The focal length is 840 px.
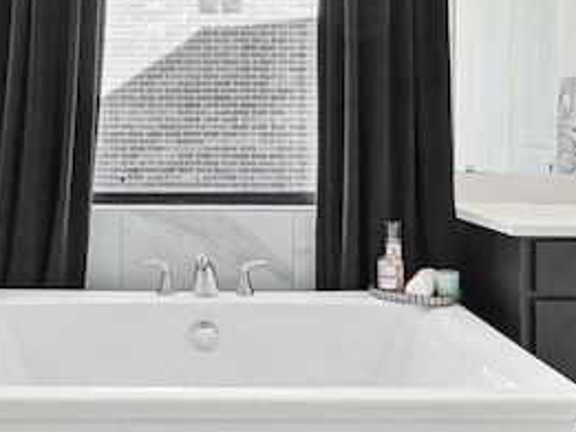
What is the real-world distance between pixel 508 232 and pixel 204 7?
1.26 meters

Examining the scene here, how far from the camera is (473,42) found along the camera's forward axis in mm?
2820

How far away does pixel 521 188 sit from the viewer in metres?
2.89

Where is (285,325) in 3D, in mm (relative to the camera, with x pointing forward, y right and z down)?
(2517, -12, 318)

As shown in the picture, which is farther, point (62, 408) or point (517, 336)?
point (517, 336)

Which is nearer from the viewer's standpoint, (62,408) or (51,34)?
(62,408)

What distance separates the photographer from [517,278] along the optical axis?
2320 mm

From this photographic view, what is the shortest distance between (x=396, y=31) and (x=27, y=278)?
139 cm

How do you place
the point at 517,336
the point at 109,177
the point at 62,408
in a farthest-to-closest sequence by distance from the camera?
the point at 109,177 > the point at 517,336 > the point at 62,408

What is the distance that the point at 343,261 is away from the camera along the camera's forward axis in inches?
105

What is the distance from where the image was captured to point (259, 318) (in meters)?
2.52

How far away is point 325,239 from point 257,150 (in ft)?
1.35

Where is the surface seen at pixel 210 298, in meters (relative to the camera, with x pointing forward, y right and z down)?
(2.54, -0.24, 0.25)

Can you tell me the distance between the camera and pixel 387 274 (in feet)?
8.42

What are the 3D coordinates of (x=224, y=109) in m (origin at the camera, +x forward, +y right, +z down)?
(2.84, -0.22, -0.37)

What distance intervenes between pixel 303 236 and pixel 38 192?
0.87 meters

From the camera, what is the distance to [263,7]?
9.30ft

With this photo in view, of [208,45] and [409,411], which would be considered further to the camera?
[208,45]

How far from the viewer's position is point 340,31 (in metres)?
2.63

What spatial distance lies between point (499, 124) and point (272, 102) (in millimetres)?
757

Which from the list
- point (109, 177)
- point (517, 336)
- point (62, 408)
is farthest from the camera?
point (109, 177)

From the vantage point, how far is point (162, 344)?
250 centimetres

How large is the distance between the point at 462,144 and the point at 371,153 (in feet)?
1.25
